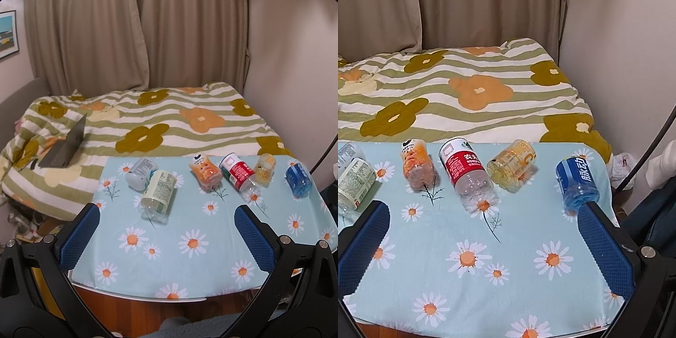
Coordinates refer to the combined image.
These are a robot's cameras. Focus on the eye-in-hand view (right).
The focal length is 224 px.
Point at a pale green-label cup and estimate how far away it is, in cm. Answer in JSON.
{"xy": [353, 185], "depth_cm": 35.4}
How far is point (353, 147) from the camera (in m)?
0.422
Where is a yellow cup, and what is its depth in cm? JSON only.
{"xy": [513, 165], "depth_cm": 38.9}
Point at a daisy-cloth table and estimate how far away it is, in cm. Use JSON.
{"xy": [445, 303], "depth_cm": 25.7}
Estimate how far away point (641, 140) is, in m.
0.694
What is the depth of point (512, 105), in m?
0.914
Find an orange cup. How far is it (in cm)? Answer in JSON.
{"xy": [418, 166], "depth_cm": 38.4}
